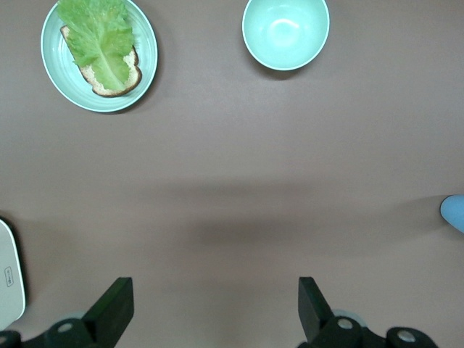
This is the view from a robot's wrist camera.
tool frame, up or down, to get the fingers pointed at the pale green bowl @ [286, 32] up
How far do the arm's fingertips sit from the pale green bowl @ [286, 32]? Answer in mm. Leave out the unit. 448
